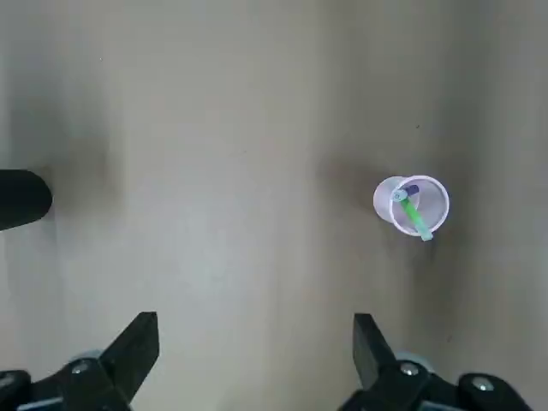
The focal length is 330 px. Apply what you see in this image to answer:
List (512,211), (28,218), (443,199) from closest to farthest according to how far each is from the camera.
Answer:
(443,199), (28,218), (512,211)

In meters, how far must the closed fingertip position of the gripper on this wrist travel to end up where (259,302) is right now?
0.474

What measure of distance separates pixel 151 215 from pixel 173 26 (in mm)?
323

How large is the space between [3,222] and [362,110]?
581mm

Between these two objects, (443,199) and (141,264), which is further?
(141,264)

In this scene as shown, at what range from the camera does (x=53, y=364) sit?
631 mm

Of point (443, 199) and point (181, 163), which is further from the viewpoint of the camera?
point (181, 163)

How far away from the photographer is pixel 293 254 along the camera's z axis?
1.976 feet

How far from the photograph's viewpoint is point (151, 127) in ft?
1.879

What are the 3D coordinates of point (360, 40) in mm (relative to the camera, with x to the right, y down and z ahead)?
(141, -284, 552)

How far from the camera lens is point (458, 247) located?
23.63 inches

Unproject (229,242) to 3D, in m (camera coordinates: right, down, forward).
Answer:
(-0.082, 0.059, 0.600)

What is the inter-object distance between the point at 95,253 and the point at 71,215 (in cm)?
8.1

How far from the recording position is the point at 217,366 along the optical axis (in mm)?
631

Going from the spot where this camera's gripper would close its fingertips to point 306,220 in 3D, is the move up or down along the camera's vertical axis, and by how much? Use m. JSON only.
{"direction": "up", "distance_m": 0.032}

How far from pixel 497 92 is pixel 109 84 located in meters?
0.663

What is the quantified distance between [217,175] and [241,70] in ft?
0.601

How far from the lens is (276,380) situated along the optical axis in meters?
0.635

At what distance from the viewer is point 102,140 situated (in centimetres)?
57.6

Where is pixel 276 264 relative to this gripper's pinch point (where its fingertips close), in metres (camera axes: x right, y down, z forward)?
(0.009, 0.047, 0.449)

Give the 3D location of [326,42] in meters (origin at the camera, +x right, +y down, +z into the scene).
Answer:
(0.086, -0.281, 0.553)

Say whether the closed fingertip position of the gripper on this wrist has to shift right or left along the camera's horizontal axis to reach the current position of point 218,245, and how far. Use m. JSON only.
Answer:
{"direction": "left", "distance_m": 0.094}

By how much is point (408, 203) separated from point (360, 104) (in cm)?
18.9

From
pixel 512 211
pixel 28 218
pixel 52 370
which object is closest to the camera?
pixel 28 218

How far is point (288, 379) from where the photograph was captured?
24.98 inches

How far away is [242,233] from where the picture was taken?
0.597m

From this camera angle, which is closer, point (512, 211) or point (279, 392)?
point (512, 211)
